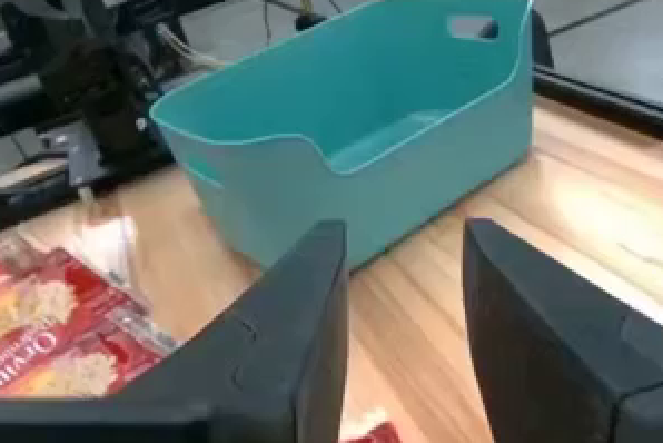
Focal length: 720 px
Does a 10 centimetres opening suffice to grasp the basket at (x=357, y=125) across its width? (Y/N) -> N
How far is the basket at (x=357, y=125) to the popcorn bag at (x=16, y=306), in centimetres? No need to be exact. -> 31 centimetres
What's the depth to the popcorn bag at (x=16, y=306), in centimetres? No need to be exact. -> 50 centimetres
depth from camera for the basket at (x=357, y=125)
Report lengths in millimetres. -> 651 millimetres
